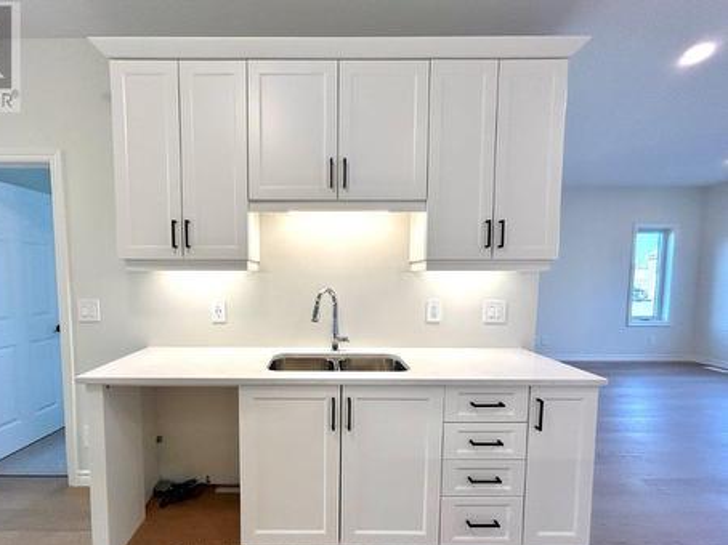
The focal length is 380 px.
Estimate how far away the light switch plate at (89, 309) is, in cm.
235.9
